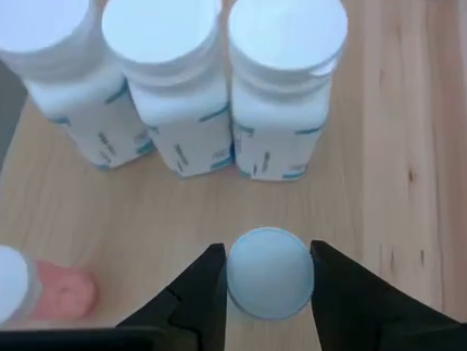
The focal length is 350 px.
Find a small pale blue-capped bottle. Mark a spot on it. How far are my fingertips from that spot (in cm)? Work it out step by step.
Where the fingertips would meet: at (264, 261), depth ≈ 11.0 cm
Small pale blue-capped bottle: at (268, 271), depth ≈ 10.8 cm
Forward = object depth - fingertip depth = 10.8 - 11.0 = -0.2 cm
Right of the fingertips ≈ 0.1 cm
Down from the fingertips ≈ 0.3 cm
Total distance = sqrt(forward^2 + right^2 + down^2) = sqrt((-0.2)^2 + 0.1^2 + 0.3^2) = 0.4 cm
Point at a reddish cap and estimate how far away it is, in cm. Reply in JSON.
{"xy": [17, 285], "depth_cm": 11.2}
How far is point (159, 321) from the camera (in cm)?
6.1
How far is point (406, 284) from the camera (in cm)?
30.8
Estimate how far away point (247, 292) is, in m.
0.106
